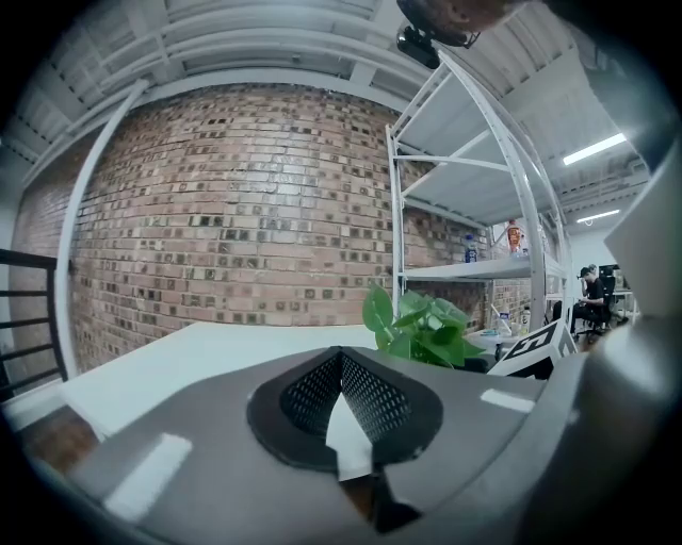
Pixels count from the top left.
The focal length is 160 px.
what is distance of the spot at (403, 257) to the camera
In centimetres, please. 76.7 cm
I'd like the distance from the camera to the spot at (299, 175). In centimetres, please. 71.9 cm
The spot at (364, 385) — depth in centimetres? 7.8 cm
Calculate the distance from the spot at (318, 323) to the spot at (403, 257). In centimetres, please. 51.6 cm
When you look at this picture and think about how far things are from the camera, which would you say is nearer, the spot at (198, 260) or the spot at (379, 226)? The spot at (198, 260)
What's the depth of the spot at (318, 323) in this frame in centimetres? 69.5 cm
